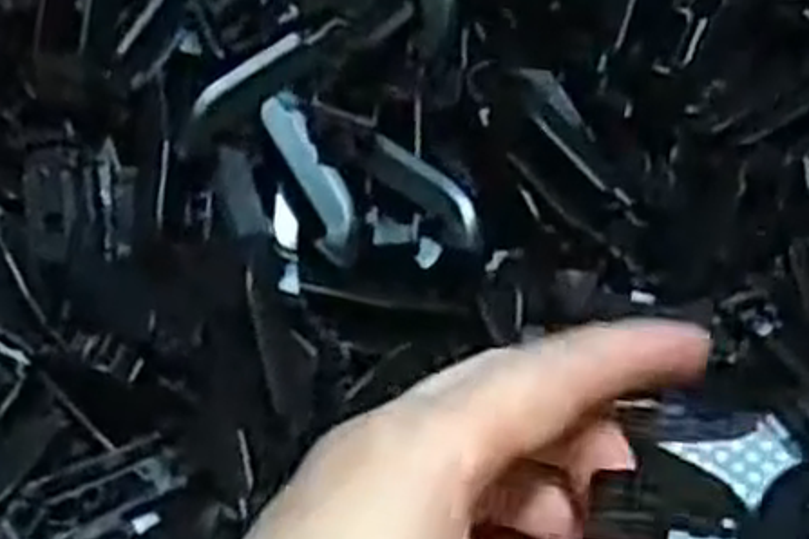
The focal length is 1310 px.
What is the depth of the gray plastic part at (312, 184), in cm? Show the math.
Opposite edges: (277, 93), (352, 261)
Actual size ≈ 4.7 cm
Size in pixels = √((352 - 277)² + (261 - 93)²) = 184 px
Depth = focal length · actual size / size in pixels = 1310 · 4.7 / 184 = 33.5 cm
